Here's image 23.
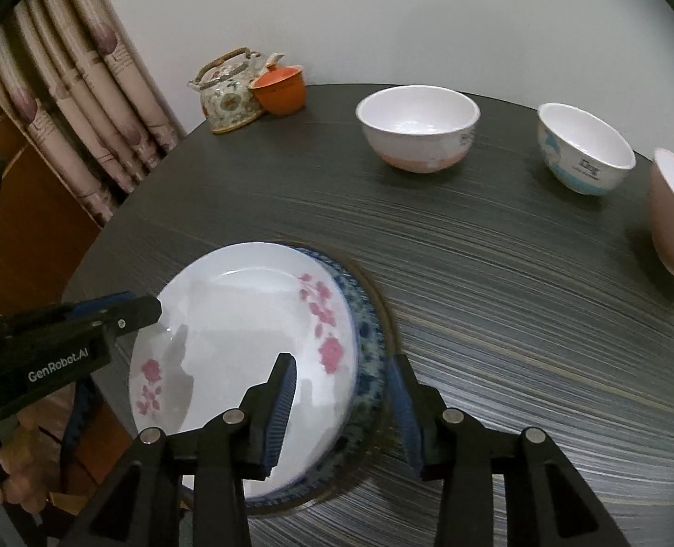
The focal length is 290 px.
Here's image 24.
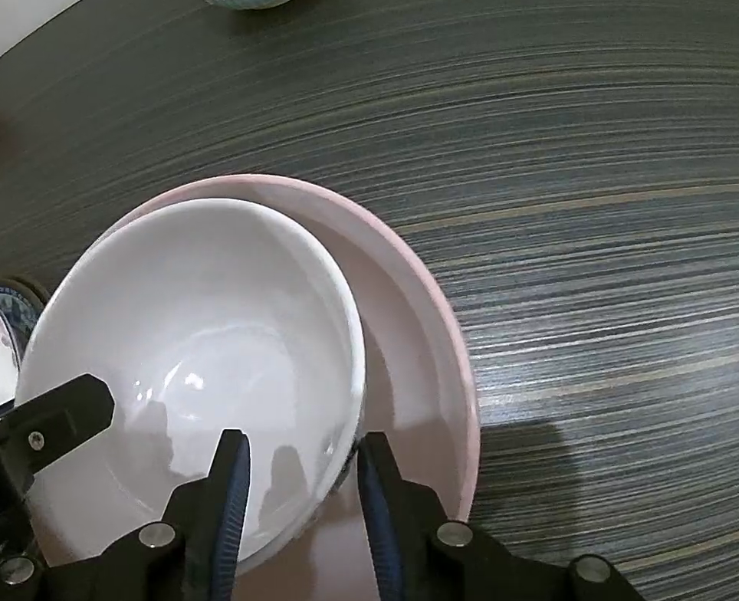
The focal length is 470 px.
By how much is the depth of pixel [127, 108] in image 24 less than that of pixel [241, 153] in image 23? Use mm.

80 mm.

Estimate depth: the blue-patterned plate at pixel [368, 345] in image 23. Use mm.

About 143 mm.

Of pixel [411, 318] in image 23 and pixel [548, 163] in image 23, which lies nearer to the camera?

Pixel [411, 318] in image 23.

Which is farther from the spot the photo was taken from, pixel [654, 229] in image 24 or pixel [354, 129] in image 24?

Pixel [354, 129] in image 24.

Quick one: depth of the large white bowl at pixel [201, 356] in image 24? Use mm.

About 153 mm.

